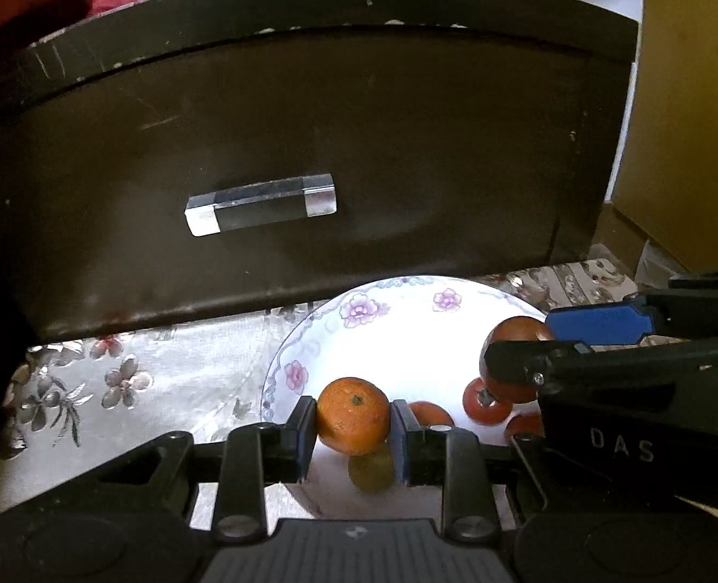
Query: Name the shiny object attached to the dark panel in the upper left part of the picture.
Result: A drawer-style handle
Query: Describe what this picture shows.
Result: A black gripper holds a small orange fruit over a white floral plate with other round red and yellowish produce, in front of a dark panel with a shiny handle, while another black device labelled DAS grips a reddish fruit at the right.
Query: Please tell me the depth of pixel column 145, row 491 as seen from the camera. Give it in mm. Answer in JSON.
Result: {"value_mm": 63}
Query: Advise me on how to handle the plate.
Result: Hold it level by the rim so that nothing rolls off.
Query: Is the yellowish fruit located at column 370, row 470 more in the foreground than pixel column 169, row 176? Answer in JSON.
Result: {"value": true}
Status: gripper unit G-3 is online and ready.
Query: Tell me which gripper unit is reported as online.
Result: G-3
